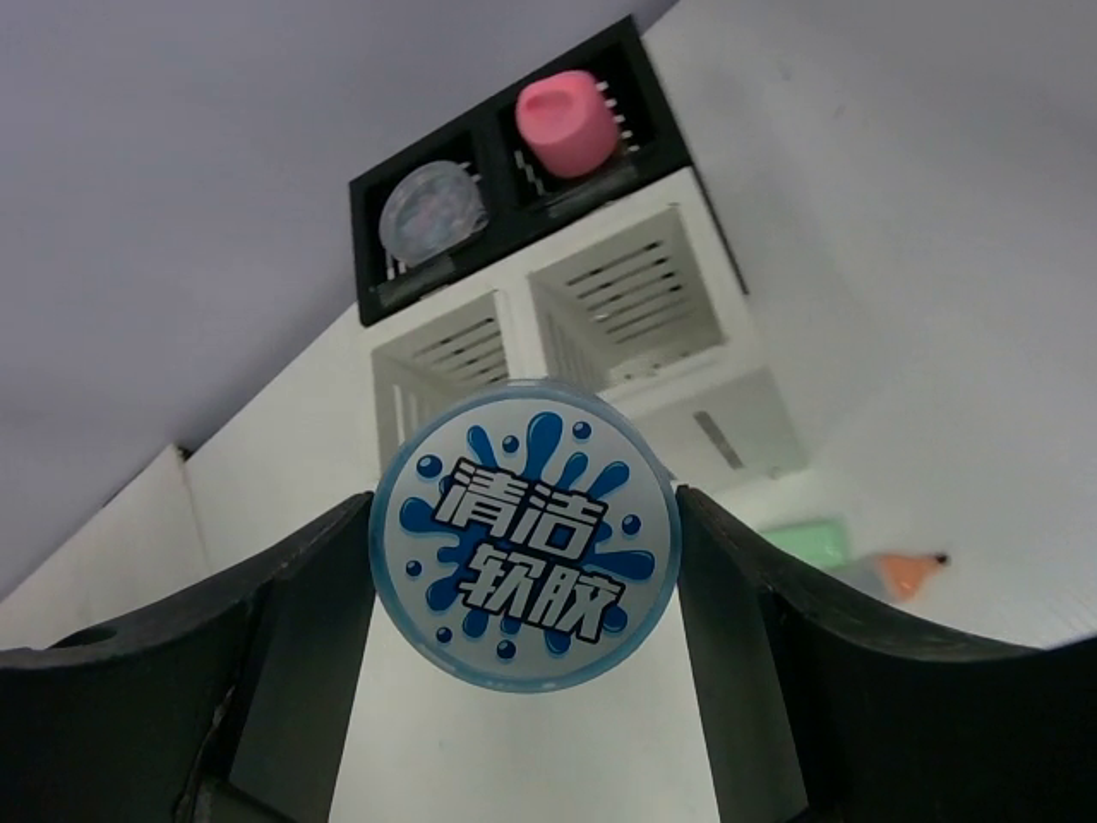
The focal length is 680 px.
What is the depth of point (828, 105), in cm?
42.9
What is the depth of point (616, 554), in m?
0.134
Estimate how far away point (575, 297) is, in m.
0.336
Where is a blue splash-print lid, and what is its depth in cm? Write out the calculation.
Pixel: (527, 530)
Opposite edges: (397, 627), (654, 456)
Apparent size = √((654 − 397)² + (627 − 456)²) = 309 px
Physical size ≈ 6.2 cm
Depth = focal length × physical size / apparent size = 680 × 6.2 / 309 = 13.6 cm
